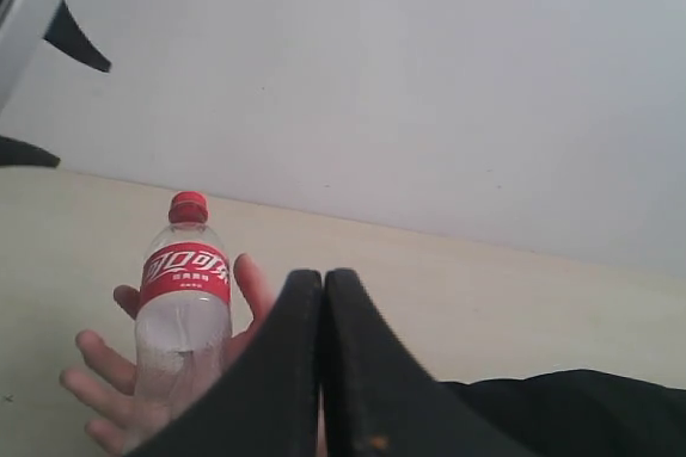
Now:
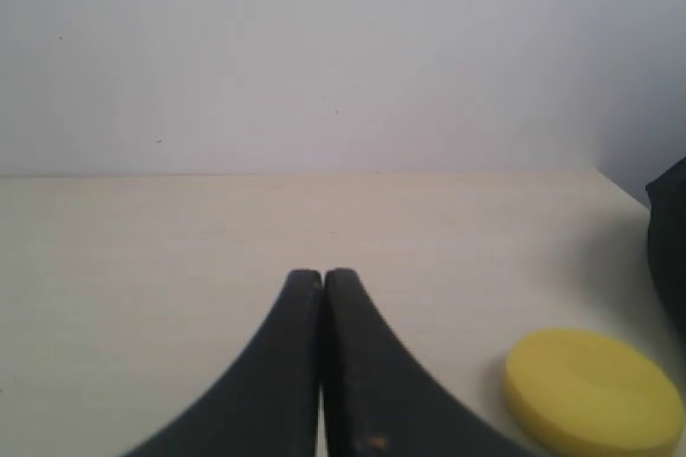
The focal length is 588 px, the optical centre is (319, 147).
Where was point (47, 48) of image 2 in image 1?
[250, 96]
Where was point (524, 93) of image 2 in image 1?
out of view
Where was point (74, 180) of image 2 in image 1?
[253, 209]
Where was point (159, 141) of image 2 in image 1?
[328, 186]
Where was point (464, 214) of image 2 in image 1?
[616, 318]
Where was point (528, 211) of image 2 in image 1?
out of view
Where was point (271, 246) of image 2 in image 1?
[414, 312]
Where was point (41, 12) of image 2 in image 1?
[250, 67]
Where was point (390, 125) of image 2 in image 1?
[550, 208]
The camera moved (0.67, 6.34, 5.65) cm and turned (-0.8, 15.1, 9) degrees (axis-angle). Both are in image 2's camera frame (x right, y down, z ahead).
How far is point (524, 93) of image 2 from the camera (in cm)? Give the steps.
In image 1: out of view, so can't triangulate
Estimated depth: about 74.7 cm
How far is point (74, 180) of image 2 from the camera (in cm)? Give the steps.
In image 1: (253, 209)
Lens distortion: small
With the camera's turn undone = (253, 209) rotated by (0.8, -15.1, -9) degrees = (99, 227)
Parallax in y = 227 - 180 = 47 px
Pixels from centre = 227 - 147 = 80 px
Depth = (focal length * move down - pixels from centre * move ahead) / parallax = (588 * 6.34 - 80 * 5.65) / 47 = (3727.92 - 452) / 47 = 3275.92 / 47 = 69.7 cm
